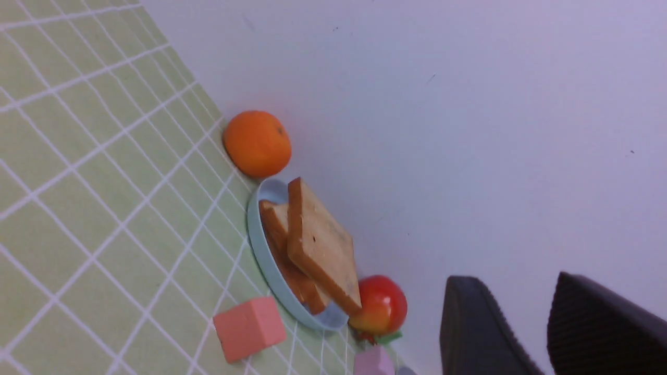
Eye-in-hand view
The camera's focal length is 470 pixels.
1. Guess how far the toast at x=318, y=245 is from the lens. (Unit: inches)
Maybe 18.5 inches.
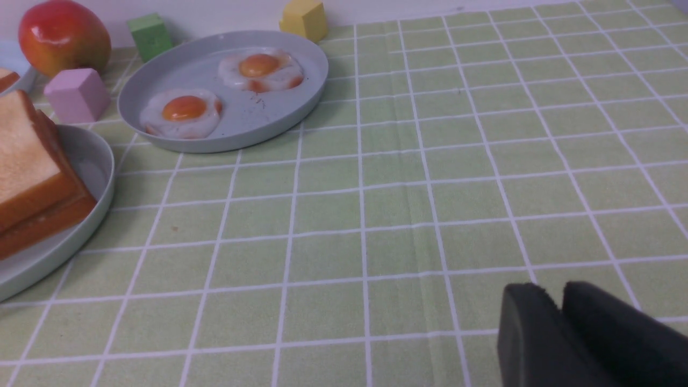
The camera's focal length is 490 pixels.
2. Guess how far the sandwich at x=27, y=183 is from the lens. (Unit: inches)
Maybe 12.0 inches.
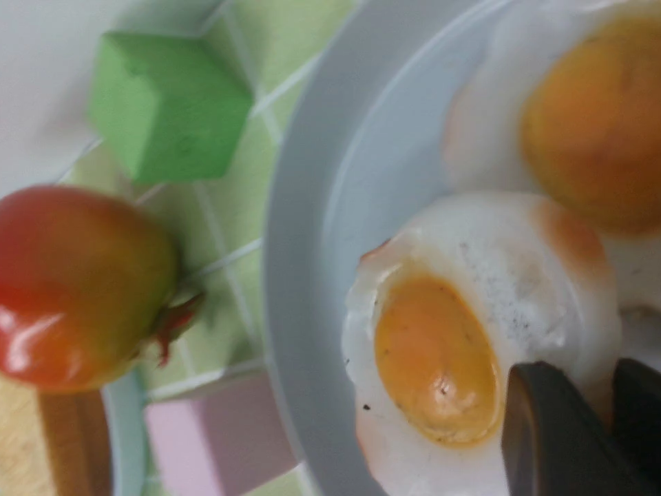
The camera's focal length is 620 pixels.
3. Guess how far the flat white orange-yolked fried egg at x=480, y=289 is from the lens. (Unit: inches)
Maybe 4.6 inches.
